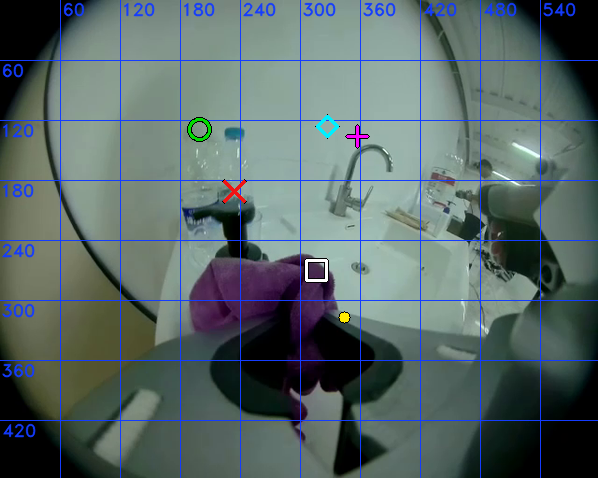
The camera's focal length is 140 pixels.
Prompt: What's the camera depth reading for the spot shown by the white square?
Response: ~10.0 centimeters

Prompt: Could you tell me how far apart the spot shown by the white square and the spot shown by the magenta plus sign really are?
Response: ~59.8 centimeters

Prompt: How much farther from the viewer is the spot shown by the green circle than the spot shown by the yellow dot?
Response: ~15.2 centimeters

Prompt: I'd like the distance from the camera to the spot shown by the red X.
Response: ~22.8 centimeters

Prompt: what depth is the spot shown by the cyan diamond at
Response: ~38.8 centimeters

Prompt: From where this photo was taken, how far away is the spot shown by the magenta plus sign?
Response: ~45.9 centimeters

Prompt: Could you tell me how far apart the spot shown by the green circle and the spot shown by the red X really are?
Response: ~20.9 centimeters

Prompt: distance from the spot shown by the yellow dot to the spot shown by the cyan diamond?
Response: ~52.7 centimeters

